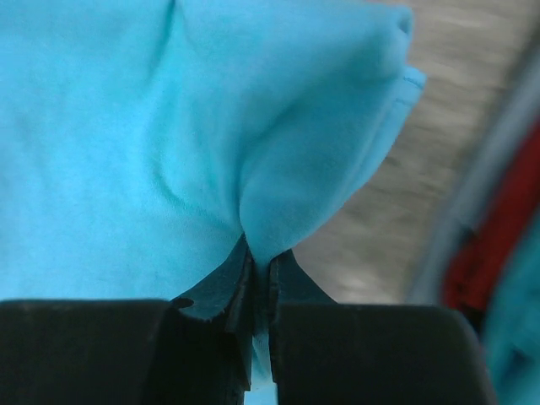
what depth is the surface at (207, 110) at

0.154 m, roughly.

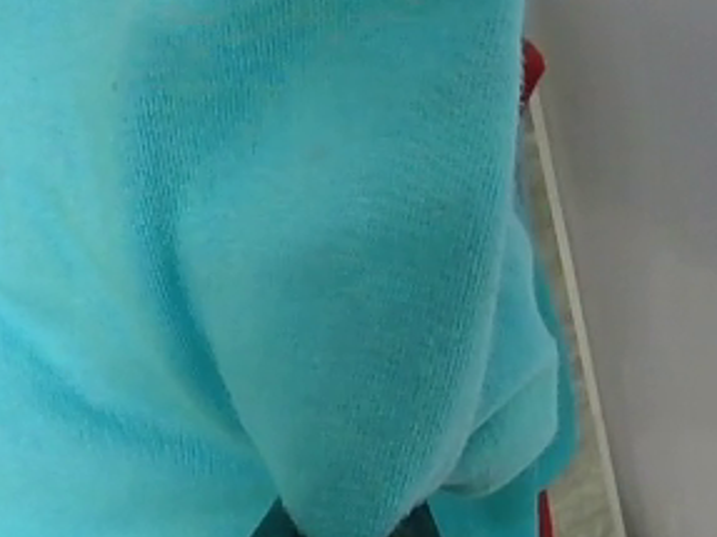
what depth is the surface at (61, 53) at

0.152 m, roughly.

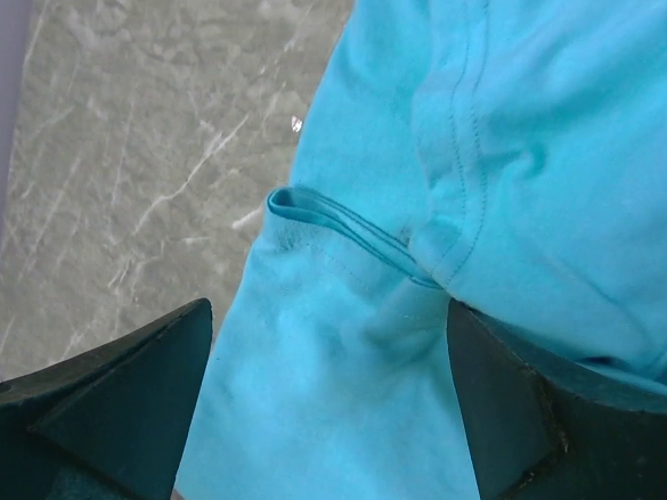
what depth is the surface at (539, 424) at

0.076 m, roughly.

